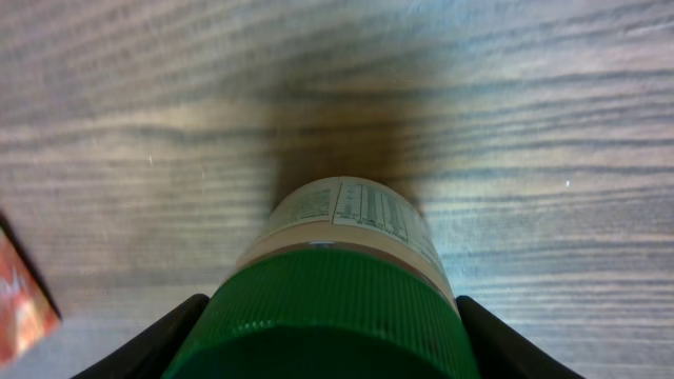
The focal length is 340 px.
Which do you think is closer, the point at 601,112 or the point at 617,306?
the point at 601,112

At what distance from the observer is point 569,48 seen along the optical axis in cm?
10.8

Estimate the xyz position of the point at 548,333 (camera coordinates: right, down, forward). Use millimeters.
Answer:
(90, 61, 142)

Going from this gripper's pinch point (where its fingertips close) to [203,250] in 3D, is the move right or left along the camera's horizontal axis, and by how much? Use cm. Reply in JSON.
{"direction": "left", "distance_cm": 5.8}

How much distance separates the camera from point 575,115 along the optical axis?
0.114m

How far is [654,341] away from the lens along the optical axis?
0.447 ft

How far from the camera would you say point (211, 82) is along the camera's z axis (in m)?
0.127

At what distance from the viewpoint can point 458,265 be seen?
13.7 cm

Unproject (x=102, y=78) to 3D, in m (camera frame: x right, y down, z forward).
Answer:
(-0.091, -0.043, 0.133)

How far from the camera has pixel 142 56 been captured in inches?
5.02

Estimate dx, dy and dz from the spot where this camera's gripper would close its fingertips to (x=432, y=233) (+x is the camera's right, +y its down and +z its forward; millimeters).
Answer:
(39, -17, 40)

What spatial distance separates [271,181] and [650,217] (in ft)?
0.459

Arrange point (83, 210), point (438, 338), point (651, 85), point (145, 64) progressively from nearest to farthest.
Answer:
point (438, 338), point (651, 85), point (145, 64), point (83, 210)

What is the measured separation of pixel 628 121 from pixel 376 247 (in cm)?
10.1

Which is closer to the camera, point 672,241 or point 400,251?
point 400,251

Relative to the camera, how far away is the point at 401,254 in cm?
7.9

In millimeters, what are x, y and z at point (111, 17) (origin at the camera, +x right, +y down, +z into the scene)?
(-82, -63, 125)

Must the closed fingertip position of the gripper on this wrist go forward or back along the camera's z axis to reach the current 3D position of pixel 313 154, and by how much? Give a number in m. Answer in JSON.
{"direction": "forward", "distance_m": 0.036}

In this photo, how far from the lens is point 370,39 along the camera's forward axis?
0.115 m

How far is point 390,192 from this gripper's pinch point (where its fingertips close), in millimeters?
50

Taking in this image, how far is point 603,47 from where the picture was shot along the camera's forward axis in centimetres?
10.7

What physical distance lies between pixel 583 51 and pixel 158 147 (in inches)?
6.17

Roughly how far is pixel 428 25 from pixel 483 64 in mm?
23

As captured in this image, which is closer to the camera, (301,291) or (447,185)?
(301,291)

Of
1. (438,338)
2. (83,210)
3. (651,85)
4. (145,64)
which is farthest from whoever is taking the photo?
(83,210)

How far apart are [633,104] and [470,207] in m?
0.061

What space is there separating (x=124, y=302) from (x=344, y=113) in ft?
0.471
